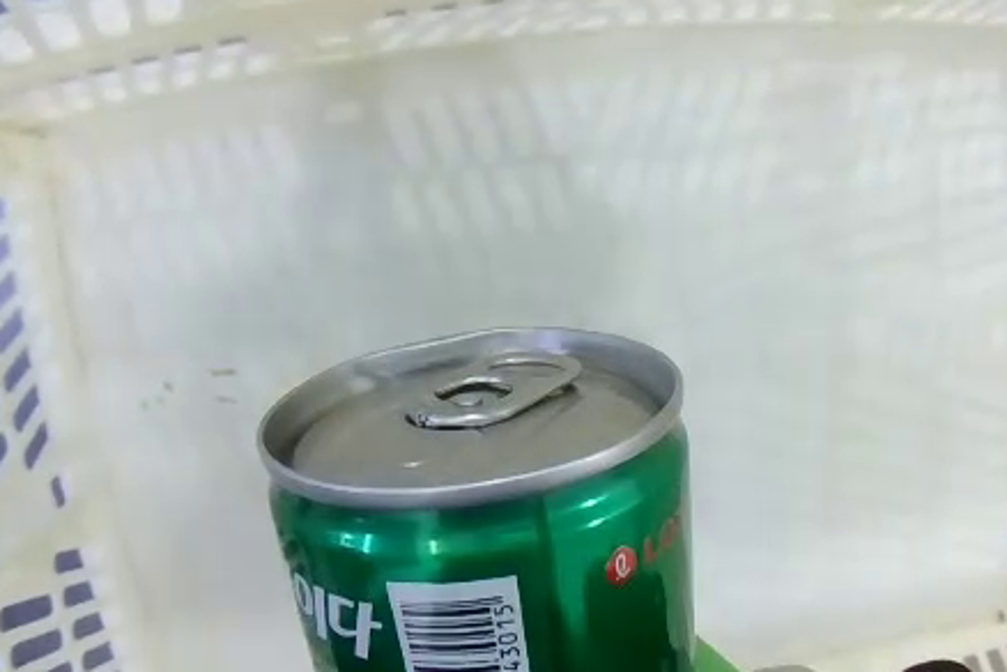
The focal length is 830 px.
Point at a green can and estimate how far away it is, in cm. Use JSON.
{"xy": [483, 495], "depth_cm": 8.6}
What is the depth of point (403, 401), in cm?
11.2
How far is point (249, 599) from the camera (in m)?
0.29
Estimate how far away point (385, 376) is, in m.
0.12
